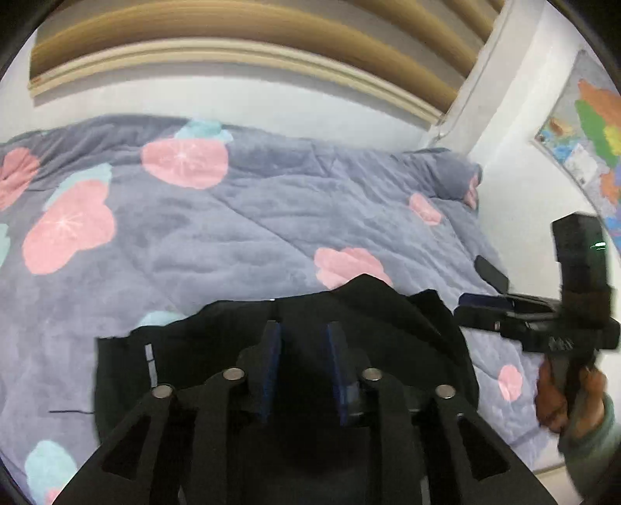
Find the depth of the surface at [291, 471]. Use a full sentence. -> Measured from the camera, the surface at [291, 471] is 15.1 cm away.
Along the viewing direction, how far away is the surface at [446, 253]? Use a full sentence. -> From the viewpoint of this photo, the surface at [446, 253] is 60.1 cm away.
Tell me which of the surface at [473, 291] and the surface at [394, 338] is more distant from the lens. Use a full sentence. -> Between the surface at [473, 291] and the surface at [394, 338], the object deeper in the scene is the surface at [473, 291].
Range to the surface at [221, 285]? Use a full sentence. -> From where the picture was taken, the surface at [221, 285] is about 34.7 cm away.
